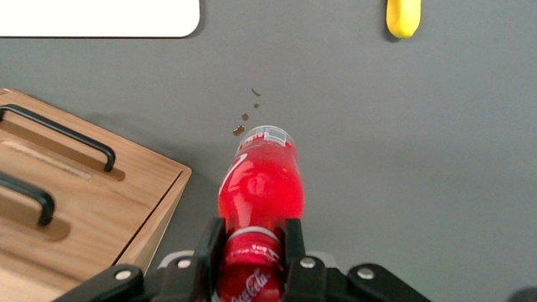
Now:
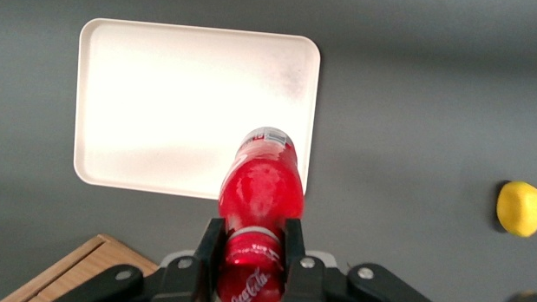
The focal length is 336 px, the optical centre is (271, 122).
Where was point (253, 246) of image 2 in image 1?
moved
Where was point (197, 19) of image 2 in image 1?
out of view
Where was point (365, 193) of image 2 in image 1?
[260, 15]
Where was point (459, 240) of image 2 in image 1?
[354, 54]
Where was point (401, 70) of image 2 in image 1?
out of view
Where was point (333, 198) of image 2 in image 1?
[229, 24]
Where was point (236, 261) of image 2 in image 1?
moved
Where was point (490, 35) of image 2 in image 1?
out of view
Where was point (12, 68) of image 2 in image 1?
out of view
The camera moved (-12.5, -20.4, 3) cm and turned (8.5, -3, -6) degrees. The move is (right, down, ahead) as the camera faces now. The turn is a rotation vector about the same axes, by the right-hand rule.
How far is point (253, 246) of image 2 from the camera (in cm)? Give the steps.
In image 1: it moved, so can't triangulate
Depth ≈ 12.8 cm
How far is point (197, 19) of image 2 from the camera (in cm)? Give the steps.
In image 1: out of view, so can't triangulate
Depth ≈ 51.7 cm
